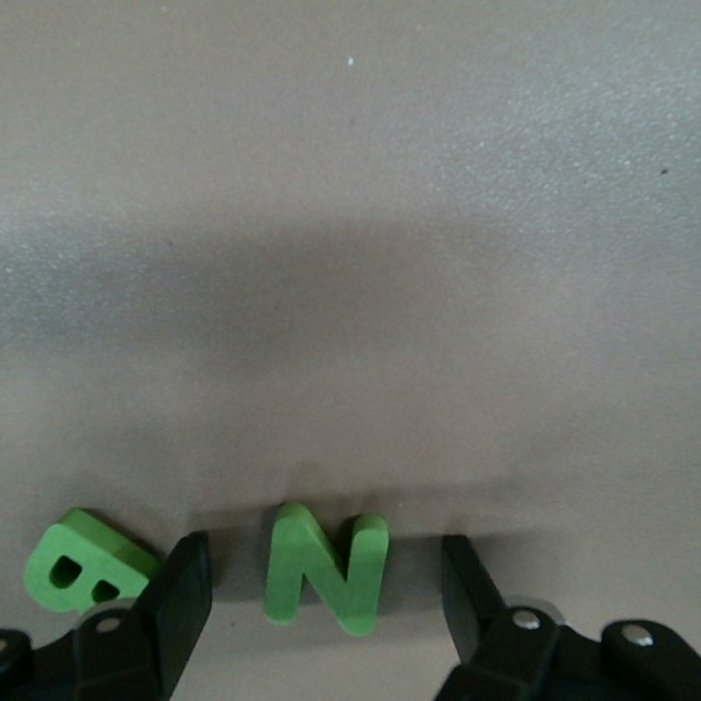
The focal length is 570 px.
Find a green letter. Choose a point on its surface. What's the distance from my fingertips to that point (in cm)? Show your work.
Where the fingertips would meet: pixel (325, 558), depth ≈ 16.4 cm
Green letter: pixel (303, 551), depth ≈ 14.1 cm
Ahead = object depth - fingertip depth = 14.1 - 16.4 = -2.3 cm
Right of the fingertips ≈ -0.4 cm
Down from the fingertips ≈ -1.0 cm
Total distance = √(ahead² + right² + down²) = √((-2.3)² + (-0.4)² + (-1.0)²) = 2.5 cm
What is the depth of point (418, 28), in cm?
12.3
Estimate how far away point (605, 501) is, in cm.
14.3
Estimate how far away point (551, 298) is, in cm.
13.3
